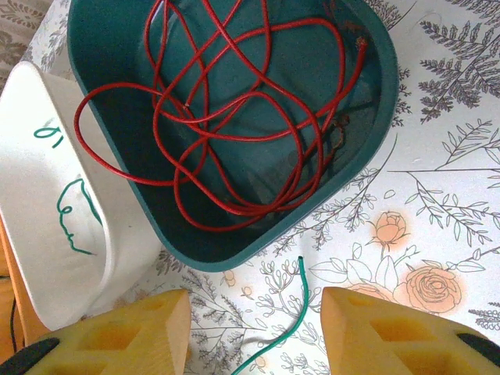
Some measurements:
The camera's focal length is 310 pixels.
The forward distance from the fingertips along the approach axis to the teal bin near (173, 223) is 10 cm.
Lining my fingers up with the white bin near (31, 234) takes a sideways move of 24 cm to the left.
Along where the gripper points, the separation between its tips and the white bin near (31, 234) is 21 cm.
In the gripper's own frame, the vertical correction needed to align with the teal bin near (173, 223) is 3 cm down.
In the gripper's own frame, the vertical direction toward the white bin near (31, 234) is down.
